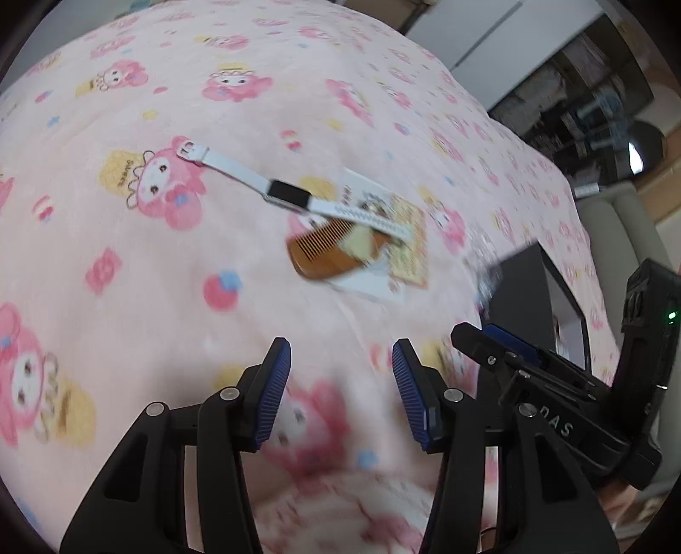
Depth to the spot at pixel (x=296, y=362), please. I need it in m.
Close to 0.181 m.
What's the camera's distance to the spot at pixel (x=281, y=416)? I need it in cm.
It's about 16.0 cm away.
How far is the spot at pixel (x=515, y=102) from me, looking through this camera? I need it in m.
Roughly 1.222 m from the viewpoint.
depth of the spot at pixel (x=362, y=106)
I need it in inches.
About 12.5 in.
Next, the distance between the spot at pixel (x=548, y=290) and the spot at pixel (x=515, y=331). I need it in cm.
Somewhere around 6.6 cm.
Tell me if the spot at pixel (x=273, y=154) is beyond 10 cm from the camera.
yes
